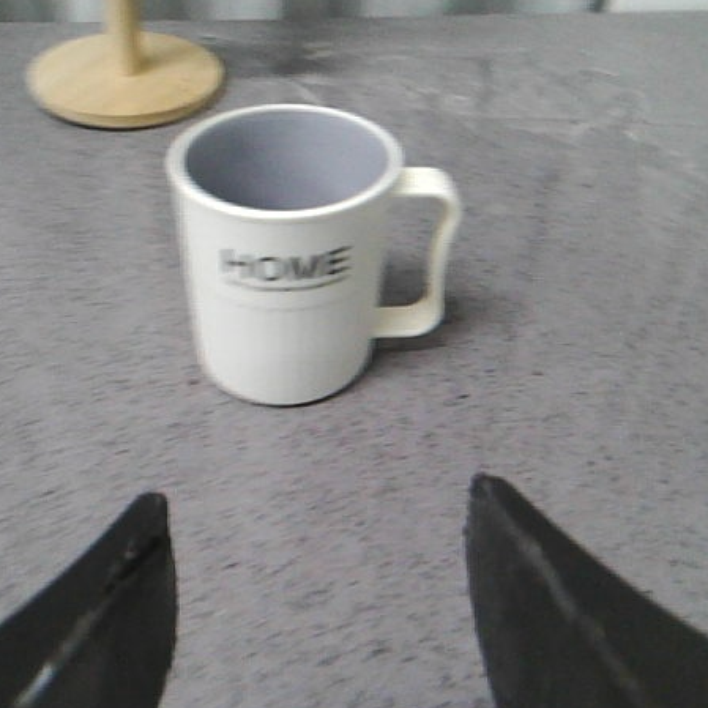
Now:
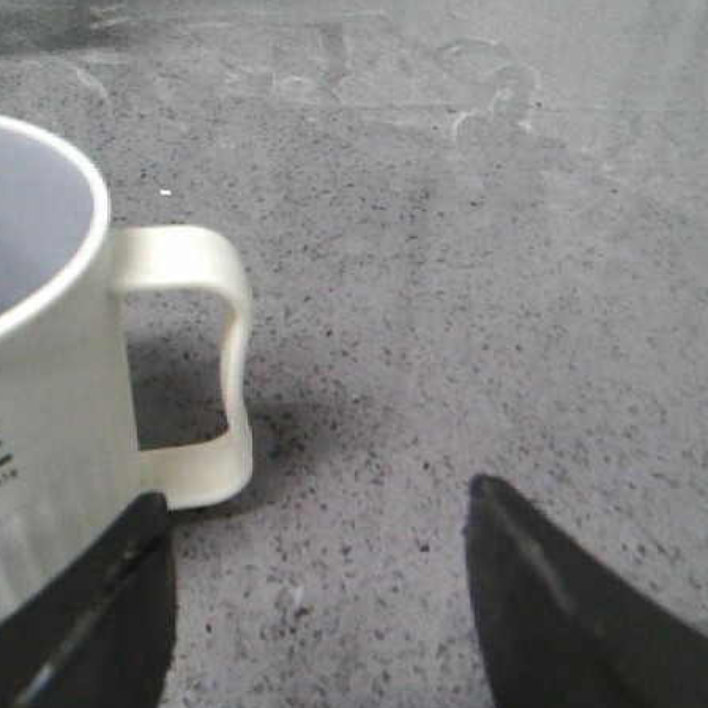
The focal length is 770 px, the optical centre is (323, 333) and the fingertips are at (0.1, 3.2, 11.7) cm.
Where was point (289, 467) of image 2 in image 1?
[453, 329]
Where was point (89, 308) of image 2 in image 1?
[380, 208]
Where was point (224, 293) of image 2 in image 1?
[448, 202]
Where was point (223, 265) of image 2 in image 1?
[450, 188]
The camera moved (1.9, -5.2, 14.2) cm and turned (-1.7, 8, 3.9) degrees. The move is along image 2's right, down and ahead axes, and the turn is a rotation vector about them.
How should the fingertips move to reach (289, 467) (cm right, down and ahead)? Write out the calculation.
Same point in image 1: (453, 329)
Lens distortion: small
Corrected for the turn = (453, 329) rotated by (1.7, -8, -3.9) degrees = (343, 301)
Shift in y = 301 - 467 = -166 px
Pixels from centre = 301 - 333 = -32 px
Depth = (focal length * move down - pixels from centre * move ahead) / shift = (770 * (-5.2) - (-32) * 14.2) / (-166) = (-4004 - (-454.4)) / (-166) = -3549.6 / (-166) = 21.4 cm
Right of the camera = (x - centre x) * depth / focal length = (289 - 323) * 21.4 / 770 = -0.9 cm
Down from the camera = (y - centre y) * depth / focal length = (467 - 333) * 21.4 / 770 = 3.7 cm
From the fingertips = (right, down, depth) - fingertips = (-0.9, 3.7, 21.4) - (0.1, 3.2, 11.7) = (-1.0, 0.5, 9.7) cm
Between the fingers? no
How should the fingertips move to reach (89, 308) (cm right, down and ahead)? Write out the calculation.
Same point in image 1: (380, 208)
Lens distortion: small
Corrected for the turn = (380, 208) rotated by (1.7, -8, -3.9) degrees = (263, 184)
Shift in x = 263 - 89 = 174 px
Pixels from centre = 263 - 323 = -60 px
Depth = (focal length * move right - pixels from centre * move ahead) / shift = (770 * 1.9 - (-60) * 14.2) / 174 = (1463 - (-852)) / 174 = 2315 / 174 = 13.3 cm
Right of the camera = (x - centre x) * depth / focal length = (89 - 323) * 13.3 / 770 = -4.0 cm
Down from the camera = (y - centre y) * depth / focal length = (308 - 333) * 13.3 / 770 = -0.4 cm
From the fingertips = (right, down, depth) - fingertips = (-4.0, -0.4, 13.3) - (0.1, 3.2, 11.7) = (-4.1, -3.6, 1.6) cm
Between the fingers? no
